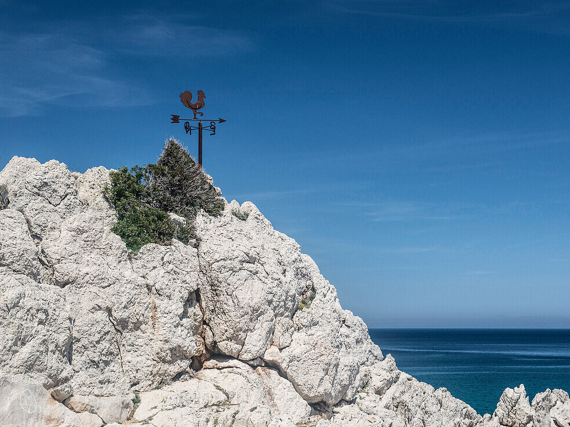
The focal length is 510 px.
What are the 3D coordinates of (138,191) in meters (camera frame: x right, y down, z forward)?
(-4.73, -0.71, 16.56)

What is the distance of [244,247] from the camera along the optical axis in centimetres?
1659

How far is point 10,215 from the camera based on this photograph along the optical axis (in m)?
13.6

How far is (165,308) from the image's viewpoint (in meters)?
14.6

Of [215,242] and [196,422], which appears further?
[215,242]

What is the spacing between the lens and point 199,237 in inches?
655

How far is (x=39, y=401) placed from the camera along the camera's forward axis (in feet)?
38.5

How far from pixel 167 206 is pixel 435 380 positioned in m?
54.6

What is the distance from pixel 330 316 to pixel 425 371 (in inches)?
2440

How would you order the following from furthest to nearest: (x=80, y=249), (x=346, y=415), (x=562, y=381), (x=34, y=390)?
(x=562, y=381) > (x=346, y=415) > (x=80, y=249) > (x=34, y=390)

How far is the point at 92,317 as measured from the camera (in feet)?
44.3

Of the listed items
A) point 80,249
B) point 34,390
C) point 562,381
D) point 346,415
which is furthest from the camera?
point 562,381

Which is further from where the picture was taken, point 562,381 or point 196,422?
point 562,381

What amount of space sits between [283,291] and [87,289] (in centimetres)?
607

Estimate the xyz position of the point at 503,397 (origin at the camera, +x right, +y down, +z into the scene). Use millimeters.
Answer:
(10491, 8830, 24690)

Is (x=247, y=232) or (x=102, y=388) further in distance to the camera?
(x=247, y=232)

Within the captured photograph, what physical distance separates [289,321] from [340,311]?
2981mm

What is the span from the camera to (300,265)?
1874 centimetres

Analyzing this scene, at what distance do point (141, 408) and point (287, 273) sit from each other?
21.4 feet

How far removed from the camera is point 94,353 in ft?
43.5

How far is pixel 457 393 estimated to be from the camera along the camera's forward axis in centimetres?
5333

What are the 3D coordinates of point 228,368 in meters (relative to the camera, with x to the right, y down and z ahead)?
(-1.72, 4.73, 15.59)

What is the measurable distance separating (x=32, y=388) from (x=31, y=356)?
2.38 ft
